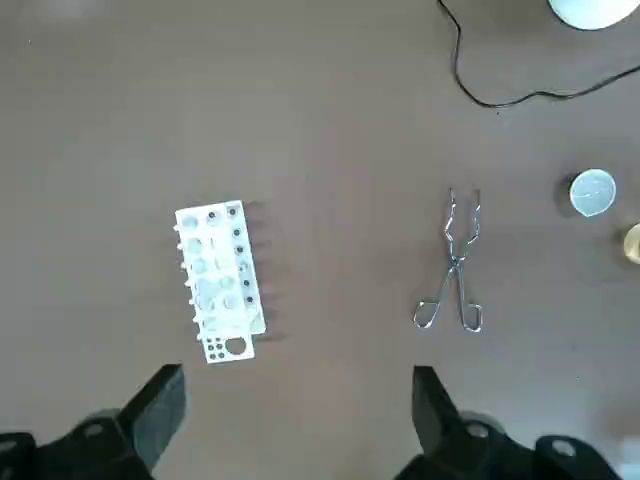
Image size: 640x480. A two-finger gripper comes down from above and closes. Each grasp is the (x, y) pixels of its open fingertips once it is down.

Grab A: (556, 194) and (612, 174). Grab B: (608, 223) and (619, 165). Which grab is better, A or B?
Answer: A

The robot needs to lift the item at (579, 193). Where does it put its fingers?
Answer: [[580, 221], [591, 163]]

